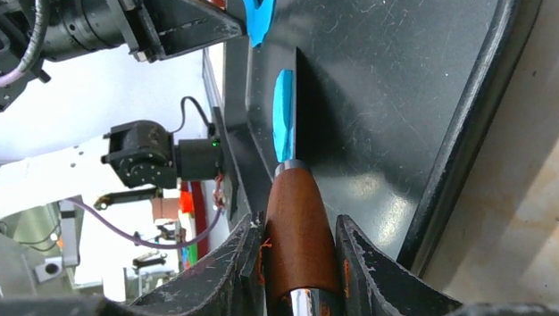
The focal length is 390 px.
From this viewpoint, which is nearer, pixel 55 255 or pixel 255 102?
pixel 255 102

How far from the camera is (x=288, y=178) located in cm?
16.3

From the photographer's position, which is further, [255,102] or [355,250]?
[255,102]

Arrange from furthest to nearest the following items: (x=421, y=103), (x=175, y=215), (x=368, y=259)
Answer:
(x=175, y=215), (x=421, y=103), (x=368, y=259)

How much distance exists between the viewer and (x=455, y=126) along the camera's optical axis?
0.329ft

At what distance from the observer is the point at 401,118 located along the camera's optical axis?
0.150 metres

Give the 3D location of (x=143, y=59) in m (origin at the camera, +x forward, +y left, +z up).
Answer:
(0.384, 0.129, 0.094)

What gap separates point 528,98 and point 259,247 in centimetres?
8.2

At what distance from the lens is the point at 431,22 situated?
0.129 m

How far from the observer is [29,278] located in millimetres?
809

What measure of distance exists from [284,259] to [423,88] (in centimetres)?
7.7

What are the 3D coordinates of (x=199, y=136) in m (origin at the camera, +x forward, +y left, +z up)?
(0.912, 0.182, 0.050)

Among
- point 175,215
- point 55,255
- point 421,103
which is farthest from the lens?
point 175,215

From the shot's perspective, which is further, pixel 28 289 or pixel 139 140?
pixel 28 289

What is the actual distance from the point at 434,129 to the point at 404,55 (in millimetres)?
34

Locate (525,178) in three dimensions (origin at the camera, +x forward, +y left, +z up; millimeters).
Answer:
(96, -65, -5)

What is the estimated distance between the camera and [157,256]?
314.5cm

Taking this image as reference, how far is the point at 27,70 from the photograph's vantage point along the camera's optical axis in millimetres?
383

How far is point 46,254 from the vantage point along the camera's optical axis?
899 millimetres

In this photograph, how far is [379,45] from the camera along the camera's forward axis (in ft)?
0.536

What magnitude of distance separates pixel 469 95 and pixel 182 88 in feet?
2.657

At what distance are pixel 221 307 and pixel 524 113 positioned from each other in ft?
0.288
